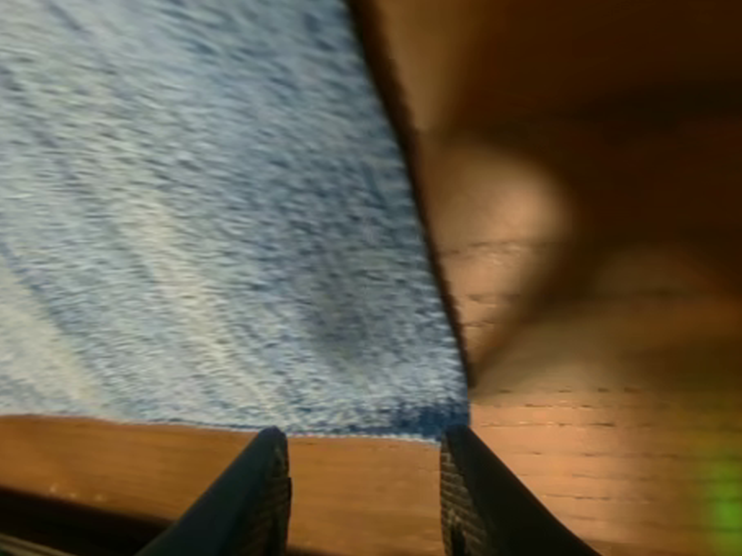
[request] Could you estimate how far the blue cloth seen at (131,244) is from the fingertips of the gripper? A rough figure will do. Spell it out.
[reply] Six centimetres
